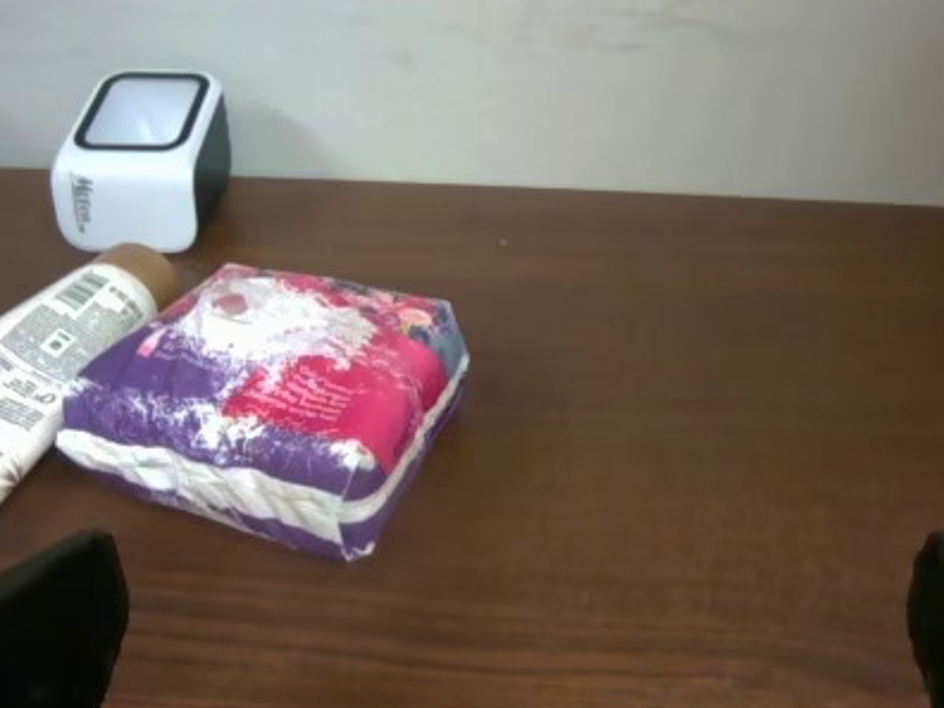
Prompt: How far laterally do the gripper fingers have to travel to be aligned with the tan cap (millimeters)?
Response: left: 200 millimetres

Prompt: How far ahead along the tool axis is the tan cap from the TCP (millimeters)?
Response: ~301 millimetres

